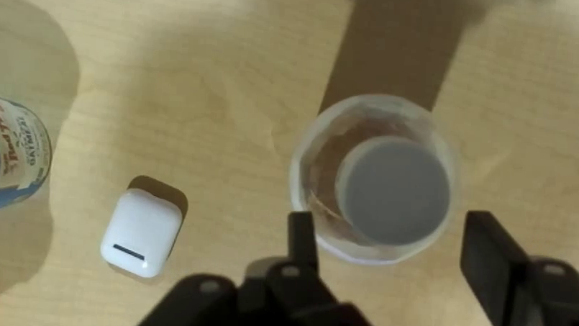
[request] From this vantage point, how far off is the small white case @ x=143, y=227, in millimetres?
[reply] 342
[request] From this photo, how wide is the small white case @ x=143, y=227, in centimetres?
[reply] 4.2
